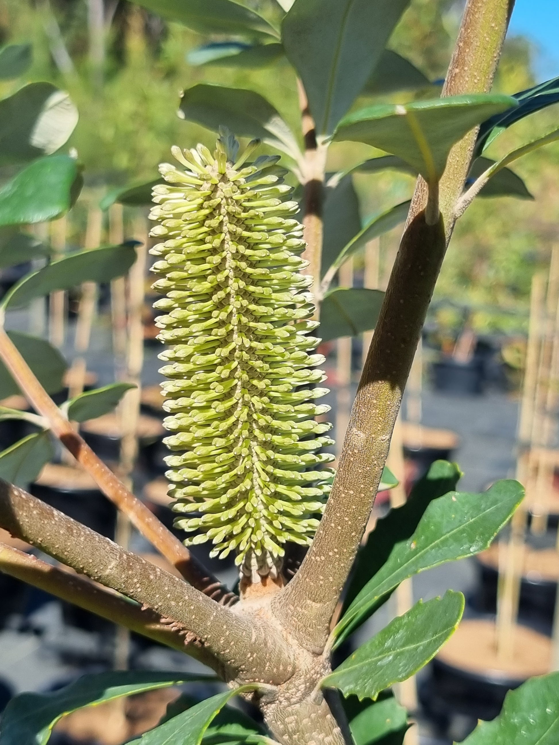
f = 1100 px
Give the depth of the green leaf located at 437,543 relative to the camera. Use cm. 34.9 cm
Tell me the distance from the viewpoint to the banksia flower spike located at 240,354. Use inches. 13.9 in
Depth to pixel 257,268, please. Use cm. 35.5 cm
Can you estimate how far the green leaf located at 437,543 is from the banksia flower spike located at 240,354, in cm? 8.7 cm
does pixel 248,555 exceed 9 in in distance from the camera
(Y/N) Y
